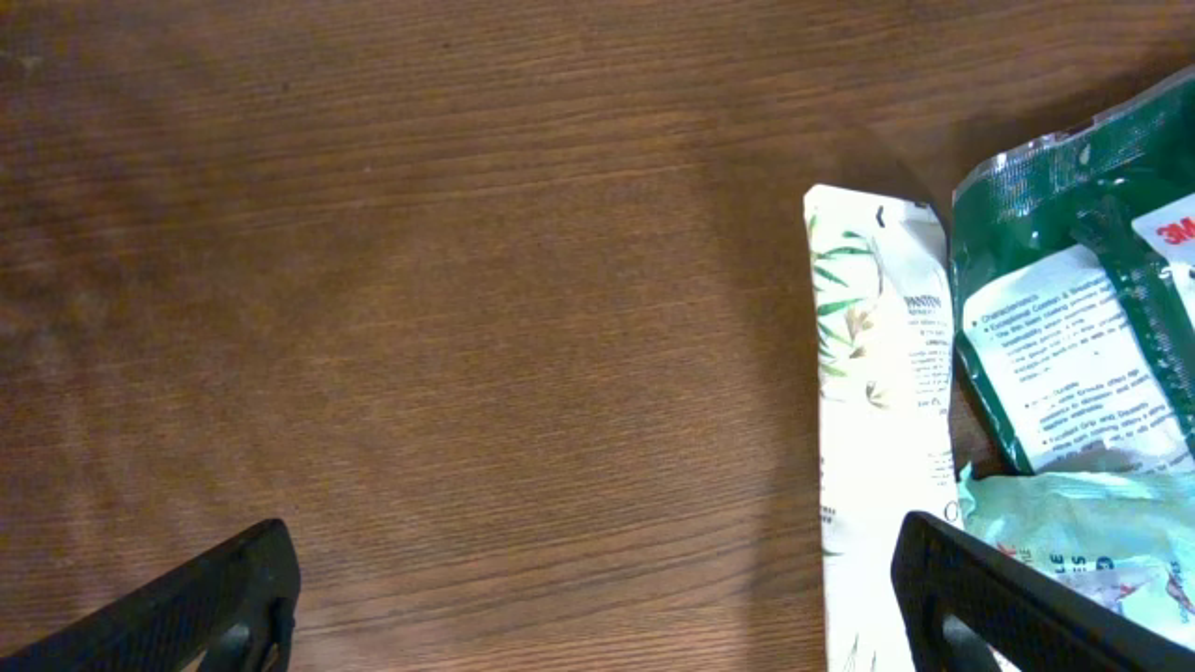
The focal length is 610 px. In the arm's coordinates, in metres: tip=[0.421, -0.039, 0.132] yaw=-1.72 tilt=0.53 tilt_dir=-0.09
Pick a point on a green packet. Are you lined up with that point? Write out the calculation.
Green packet: at (1072, 241)
Where the gripper would land: (608, 451)
Gap right in the picture ≈ 0.170 m
Gap up in the picture ≈ 0.080 m
Picture right, in the arm's axes = (cos(yaw), sin(yaw)) = (cos(-1.72), sin(-1.72)) = (-0.149, -0.989)
Picture up, in the arm's axes = (-sin(yaw), cos(yaw)) = (0.989, -0.149)
Move = gap right × picture right + gap up × picture up = 0.170 × (-0.149, -0.989) + 0.080 × (0.989, -0.149) = (0.054, -0.180) m
Target = tip + move = (0.421, -0.039) + (0.054, -0.180) = (0.475, -0.219) m
Length of the move = √(0.054² + (-0.180)²) = 0.188 m
Lined up (within 0.02 m)? 0.188 ≥ 0.02, so no
